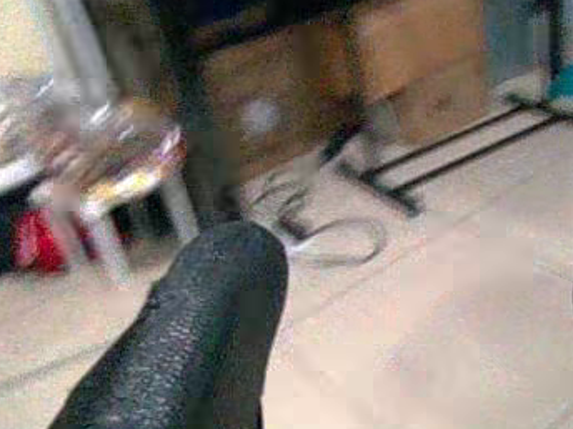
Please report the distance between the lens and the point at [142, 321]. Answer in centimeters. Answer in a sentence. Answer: The distance between the lens and the point at [142, 321] is 7.5 cm.
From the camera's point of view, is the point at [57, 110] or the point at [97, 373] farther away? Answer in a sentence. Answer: Of the point at [97, 373] and the point at [57, 110], the more remote from the camera is the point at [57, 110].
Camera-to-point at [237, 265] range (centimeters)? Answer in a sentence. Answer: Looking through the camera, the point at [237, 265] is about 8.7 cm away.
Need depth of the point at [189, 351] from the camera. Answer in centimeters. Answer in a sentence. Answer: The camera sees the point at [189, 351] at a depth of 6.9 cm.
